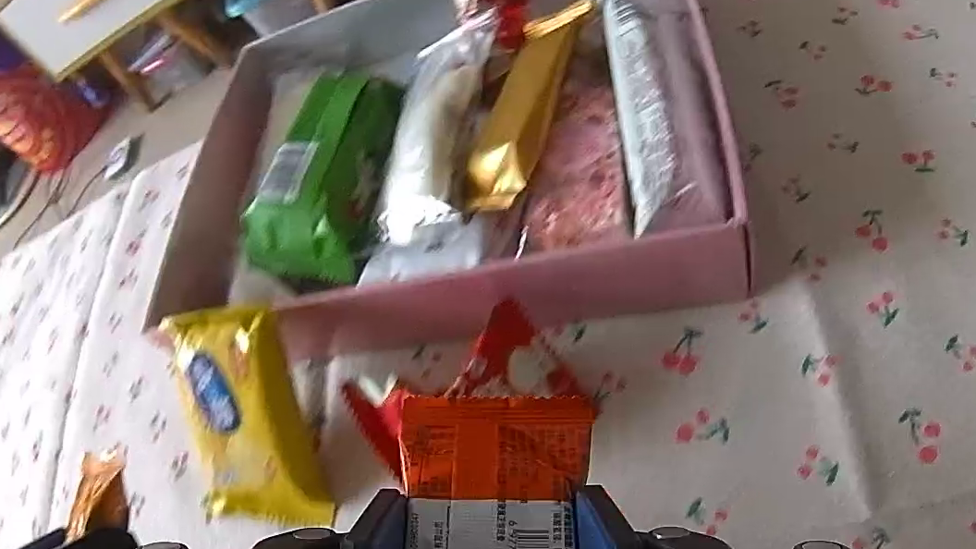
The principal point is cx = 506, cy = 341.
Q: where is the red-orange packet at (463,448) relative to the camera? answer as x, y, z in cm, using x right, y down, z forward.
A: (-0.6, 2.2, 13.5)
